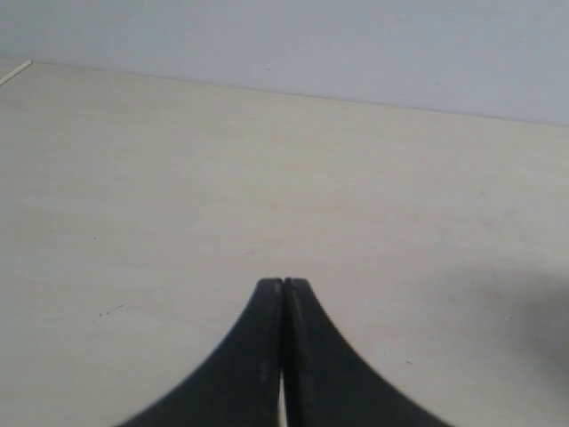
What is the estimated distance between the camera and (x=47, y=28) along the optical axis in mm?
614

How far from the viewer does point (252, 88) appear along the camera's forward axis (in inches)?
25.71

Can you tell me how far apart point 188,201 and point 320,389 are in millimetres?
366

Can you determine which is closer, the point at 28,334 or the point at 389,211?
the point at 28,334

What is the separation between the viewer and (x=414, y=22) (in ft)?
1.92

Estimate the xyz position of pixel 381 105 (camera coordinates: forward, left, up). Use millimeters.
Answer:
(660, -149, 133)

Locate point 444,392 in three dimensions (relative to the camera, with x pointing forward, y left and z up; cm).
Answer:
(28.9, -10.6, -13.0)

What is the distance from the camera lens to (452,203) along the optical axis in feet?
1.54

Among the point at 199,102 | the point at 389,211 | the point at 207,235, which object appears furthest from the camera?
the point at 199,102

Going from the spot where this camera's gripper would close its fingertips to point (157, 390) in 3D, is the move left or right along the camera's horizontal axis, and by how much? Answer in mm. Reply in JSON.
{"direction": "left", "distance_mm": 78}

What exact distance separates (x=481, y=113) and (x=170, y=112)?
453 mm

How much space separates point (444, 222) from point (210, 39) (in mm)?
397

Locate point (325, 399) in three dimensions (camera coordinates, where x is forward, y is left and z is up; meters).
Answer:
(0.065, -0.006, -0.030)

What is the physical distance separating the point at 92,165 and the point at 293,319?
0.41m

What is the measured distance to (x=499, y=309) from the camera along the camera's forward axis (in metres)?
0.35

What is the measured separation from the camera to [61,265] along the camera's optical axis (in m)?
0.34

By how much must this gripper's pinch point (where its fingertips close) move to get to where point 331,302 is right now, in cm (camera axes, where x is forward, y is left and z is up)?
(22.0, -3.6, -5.2)

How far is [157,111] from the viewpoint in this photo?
561 millimetres

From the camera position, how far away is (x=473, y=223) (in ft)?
1.46

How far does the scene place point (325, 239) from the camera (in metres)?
0.40

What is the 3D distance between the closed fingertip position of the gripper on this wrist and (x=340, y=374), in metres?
0.05

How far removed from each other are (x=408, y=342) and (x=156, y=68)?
515 millimetres

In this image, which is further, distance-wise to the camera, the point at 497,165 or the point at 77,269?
the point at 497,165

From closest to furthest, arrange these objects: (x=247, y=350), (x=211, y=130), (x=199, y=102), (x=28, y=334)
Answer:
(x=247, y=350) → (x=28, y=334) → (x=211, y=130) → (x=199, y=102)

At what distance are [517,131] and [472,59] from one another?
0.415ft

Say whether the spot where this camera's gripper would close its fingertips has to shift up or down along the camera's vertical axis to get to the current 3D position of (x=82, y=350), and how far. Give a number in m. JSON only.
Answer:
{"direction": "down", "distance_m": 0.069}

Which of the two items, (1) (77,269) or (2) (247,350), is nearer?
(2) (247,350)
